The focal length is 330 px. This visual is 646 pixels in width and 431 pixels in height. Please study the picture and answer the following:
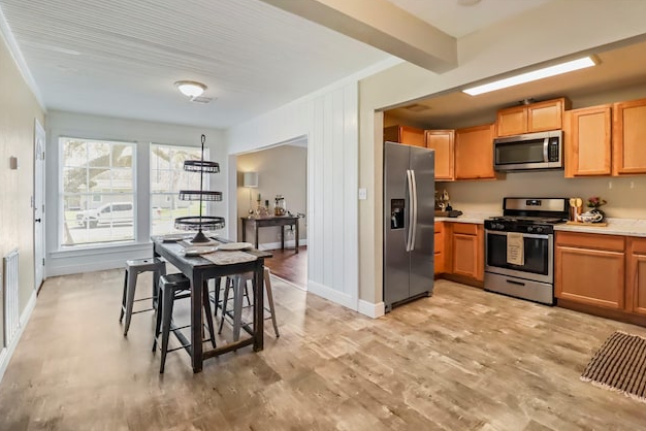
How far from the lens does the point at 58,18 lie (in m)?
2.35

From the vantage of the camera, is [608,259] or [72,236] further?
[72,236]

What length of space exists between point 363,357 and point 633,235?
2776mm

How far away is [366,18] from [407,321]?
265 cm

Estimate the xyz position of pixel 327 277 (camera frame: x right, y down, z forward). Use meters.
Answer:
(0.06, 0.75, 3.95)

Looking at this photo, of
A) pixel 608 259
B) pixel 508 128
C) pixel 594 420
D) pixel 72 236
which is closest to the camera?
pixel 594 420

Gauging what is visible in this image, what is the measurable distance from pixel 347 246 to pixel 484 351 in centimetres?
161

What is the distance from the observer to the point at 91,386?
2177 mm

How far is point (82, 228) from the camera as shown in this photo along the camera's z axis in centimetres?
528

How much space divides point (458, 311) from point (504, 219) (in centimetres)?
136

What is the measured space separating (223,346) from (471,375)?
5.93 feet

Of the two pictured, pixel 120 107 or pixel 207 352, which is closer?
pixel 207 352

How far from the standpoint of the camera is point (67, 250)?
5.07m

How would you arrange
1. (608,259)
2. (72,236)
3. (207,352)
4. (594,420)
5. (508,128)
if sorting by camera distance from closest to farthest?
(594,420) → (207,352) → (608,259) → (508,128) → (72,236)

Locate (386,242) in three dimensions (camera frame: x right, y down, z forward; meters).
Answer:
(0.67, 0.29, 3.46)

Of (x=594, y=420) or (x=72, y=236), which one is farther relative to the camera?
(x=72, y=236)

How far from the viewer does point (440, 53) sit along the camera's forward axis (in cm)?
238

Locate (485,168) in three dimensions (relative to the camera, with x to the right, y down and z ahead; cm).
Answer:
(220, -64, 444)

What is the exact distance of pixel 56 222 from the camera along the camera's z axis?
500 centimetres

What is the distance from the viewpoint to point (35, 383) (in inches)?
86.7

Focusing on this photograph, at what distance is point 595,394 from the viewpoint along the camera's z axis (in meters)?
2.07

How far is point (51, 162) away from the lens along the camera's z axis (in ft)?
16.2

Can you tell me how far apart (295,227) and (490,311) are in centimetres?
461
